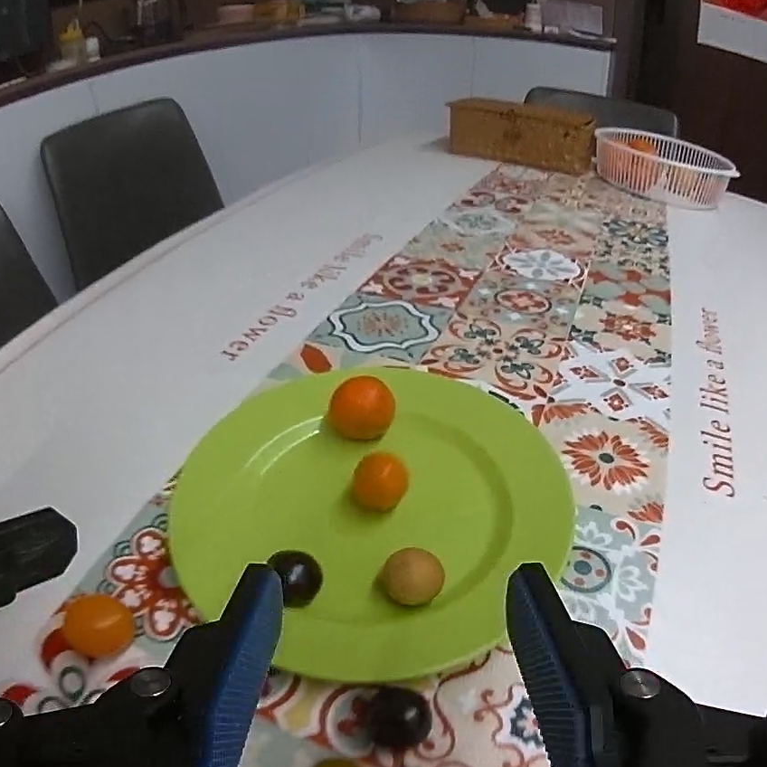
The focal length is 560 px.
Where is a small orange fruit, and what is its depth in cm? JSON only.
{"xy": [364, 404], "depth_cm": 33.2}
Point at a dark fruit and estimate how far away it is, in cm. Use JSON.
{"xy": [298, 572], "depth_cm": 25.5}
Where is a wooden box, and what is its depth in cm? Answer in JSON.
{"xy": [504, 131], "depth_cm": 88.1}
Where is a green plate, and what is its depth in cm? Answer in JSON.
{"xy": [262, 487], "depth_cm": 32.4}
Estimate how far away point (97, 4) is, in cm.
109.3
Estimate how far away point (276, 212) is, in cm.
70.6
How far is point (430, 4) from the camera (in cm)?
161.4
